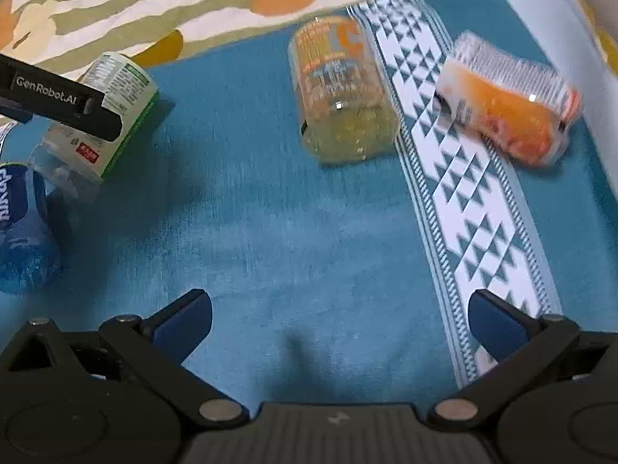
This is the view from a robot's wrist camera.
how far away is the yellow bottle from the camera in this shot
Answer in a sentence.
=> From where the picture was taken, the yellow bottle is about 8.8 inches away.
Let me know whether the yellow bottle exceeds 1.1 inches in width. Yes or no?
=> yes
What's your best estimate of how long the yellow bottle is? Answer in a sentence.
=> The object referred to as the yellow bottle is roughly 3.8 inches long.
